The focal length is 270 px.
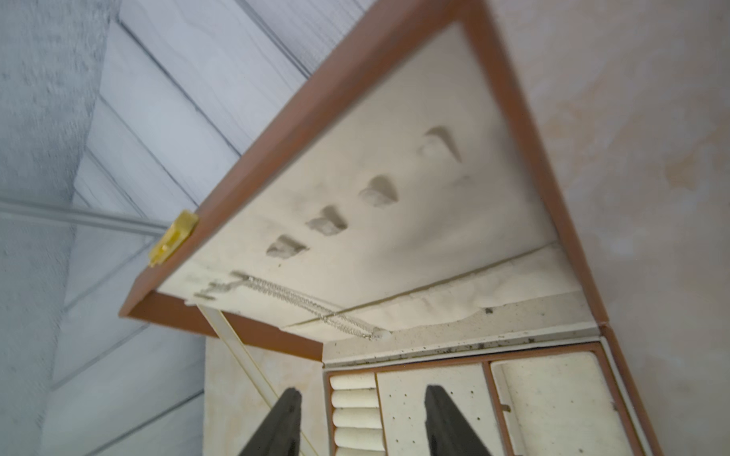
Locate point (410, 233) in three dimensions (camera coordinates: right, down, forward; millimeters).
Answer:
(18, 2, 105)

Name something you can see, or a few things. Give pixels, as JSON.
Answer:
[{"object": "jewelry chain", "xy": [310, 304]}]

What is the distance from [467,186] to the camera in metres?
0.082

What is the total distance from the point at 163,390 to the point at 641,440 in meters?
0.706

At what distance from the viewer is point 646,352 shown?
166 mm

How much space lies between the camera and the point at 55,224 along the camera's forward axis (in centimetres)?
51.6

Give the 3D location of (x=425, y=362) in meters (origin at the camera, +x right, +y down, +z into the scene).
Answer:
(0.043, 0.091, 0.190)

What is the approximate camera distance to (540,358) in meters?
0.151

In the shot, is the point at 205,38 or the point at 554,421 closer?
the point at 554,421

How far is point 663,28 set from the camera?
191mm

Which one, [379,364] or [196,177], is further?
[196,177]

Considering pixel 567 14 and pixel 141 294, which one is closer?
pixel 141 294

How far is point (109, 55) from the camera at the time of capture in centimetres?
35.0

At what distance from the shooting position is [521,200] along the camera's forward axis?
0.282 ft

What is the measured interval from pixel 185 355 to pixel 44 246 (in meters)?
0.320

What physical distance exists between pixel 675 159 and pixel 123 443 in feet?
2.650

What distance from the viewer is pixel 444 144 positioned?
6.9 centimetres

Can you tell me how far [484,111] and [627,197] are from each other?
0.647 feet
